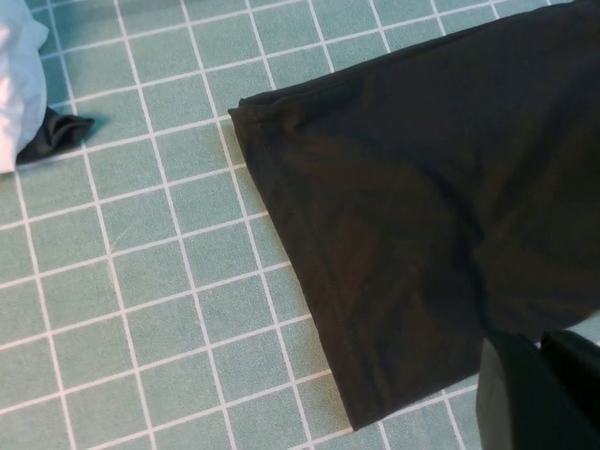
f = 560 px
Tell me the distance from the viewpoint to the surface at (x=49, y=345). Reply in plain English. Answer: I'd estimate 37.2 cm.
Work out how far the surface at (x=388, y=383) is from the camera's viewpoint. Reply in plain English. Answer: About 37.2 cm.
Camera-to-surface at (x=447, y=134) range? Reply in plain English. Answer: It's roughly 41.6 cm from the lens.
Now find how far the surface at (x=388, y=383) is from the surface at (x=183, y=376). Reply in plain English. Answer: I get 13.5 cm.
i need the depth for the surface at (x=404, y=274)
Reply in plain English. Answer: 38.7 cm or so.
Along the viewing direction, how far away is the surface at (x=398, y=165)? Reply in plain English. Answer: The surface at (x=398, y=165) sits about 40.7 cm away.
Give me the depth of the surface at (x=183, y=376). Reply in plain English. Answer: Close to 37.2 cm.
